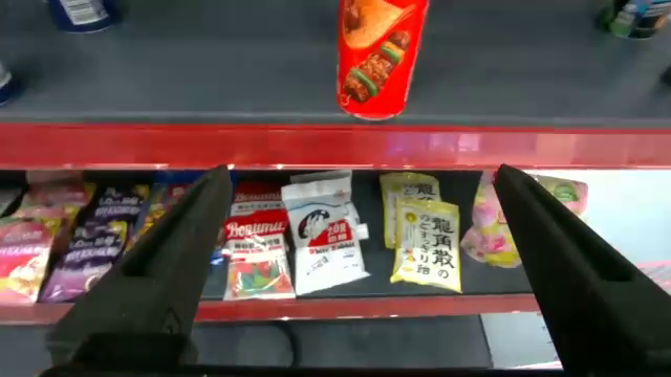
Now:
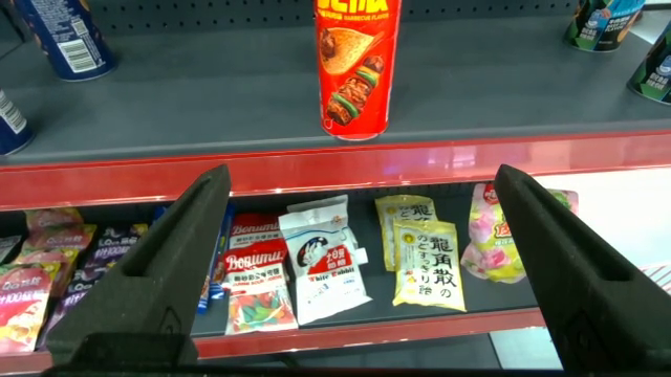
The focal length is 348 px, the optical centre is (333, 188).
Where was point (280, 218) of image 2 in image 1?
[283, 188]
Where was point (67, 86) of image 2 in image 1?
[65, 38]
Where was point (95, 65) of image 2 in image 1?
[97, 17]
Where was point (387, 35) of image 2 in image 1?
[417, 8]
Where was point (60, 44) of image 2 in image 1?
out of view
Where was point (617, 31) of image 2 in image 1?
[655, 18]
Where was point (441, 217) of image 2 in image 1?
[445, 198]
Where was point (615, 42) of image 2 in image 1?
[652, 29]
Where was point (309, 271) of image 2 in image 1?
[310, 243]
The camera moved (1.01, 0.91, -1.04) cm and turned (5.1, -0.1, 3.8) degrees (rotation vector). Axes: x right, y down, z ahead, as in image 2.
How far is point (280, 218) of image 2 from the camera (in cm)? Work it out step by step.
Same point in image 1: (283, 188)
Lens distortion: small
Without the rotation = (283, 188) rotated by (-5.1, 0.1, -3.8) degrees = (285, 222)
Disparity in x = 285 − 280 = 5 px, too small to triangulate
Depth ≈ 71.9 cm
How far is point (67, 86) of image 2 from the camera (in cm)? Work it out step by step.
Same point in image 1: (65, 38)
Lens distortion: small
Without the rotation = (65, 38) rotated by (-5.1, 0.1, -3.8) degrees = (66, 91)
Disparity in y = 91 − 86 = 5 px, too small to triangulate
Depth ≈ 42.2 cm
